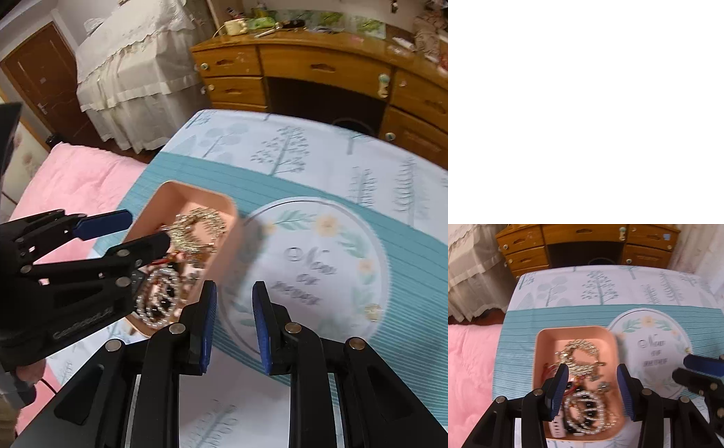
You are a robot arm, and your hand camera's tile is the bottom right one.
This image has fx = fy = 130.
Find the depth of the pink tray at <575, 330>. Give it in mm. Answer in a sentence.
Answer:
From where the picture was taken, the pink tray at <575, 330> is about 219 millimetres away.
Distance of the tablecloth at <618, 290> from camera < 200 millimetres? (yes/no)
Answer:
no
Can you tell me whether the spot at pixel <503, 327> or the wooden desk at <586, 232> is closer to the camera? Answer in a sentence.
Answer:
Between the spot at pixel <503, 327> and the wooden desk at <586, 232>, the one closer to the camera is the spot at pixel <503, 327>.
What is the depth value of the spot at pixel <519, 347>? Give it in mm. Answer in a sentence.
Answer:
The spot at pixel <519, 347> has a depth from the camera of 249 millimetres.
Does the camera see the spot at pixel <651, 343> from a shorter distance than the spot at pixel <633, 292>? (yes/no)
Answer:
yes
